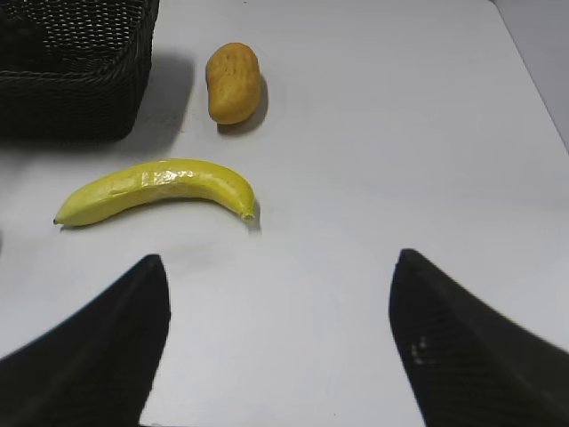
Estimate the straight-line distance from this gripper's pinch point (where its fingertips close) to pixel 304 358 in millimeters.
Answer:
230

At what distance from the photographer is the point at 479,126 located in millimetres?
469

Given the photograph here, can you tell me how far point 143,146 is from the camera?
479 mm

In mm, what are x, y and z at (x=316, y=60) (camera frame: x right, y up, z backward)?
(38, 175, -560)

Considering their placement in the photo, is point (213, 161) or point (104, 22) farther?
point (104, 22)

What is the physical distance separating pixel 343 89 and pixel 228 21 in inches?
8.71

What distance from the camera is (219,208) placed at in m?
0.419

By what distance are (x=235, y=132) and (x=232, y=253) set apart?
0.156m

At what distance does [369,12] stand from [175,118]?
0.323 m

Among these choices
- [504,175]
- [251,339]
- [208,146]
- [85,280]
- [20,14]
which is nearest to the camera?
[251,339]

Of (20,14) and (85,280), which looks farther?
(20,14)

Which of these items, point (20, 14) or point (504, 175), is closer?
point (504, 175)

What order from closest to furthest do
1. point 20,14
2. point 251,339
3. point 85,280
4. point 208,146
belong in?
point 251,339 < point 85,280 < point 208,146 < point 20,14

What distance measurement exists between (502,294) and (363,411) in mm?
145

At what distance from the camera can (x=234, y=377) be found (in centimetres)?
32.6

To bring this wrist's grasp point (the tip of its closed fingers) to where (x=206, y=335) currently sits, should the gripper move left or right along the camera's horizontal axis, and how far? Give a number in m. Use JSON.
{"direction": "left", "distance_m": 0.062}

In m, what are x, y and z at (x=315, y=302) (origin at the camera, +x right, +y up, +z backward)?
(0.023, -0.086, -0.355)

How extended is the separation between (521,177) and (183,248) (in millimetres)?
326

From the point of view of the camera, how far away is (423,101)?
49.8 centimetres

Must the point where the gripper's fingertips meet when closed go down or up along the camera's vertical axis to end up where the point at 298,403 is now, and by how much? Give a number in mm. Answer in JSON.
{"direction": "down", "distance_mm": 121}

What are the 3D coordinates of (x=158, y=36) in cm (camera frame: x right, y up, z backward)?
(-17.7, 22.4, -60.9)

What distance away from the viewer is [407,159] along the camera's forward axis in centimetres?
44.4

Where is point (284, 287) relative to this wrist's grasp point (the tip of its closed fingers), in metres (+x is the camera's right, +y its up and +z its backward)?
(0.000, -0.050, -0.244)

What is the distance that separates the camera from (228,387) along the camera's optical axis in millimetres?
322

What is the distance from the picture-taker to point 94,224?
41.6 centimetres

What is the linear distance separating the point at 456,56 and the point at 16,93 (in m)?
0.493

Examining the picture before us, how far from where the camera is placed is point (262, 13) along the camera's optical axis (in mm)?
635
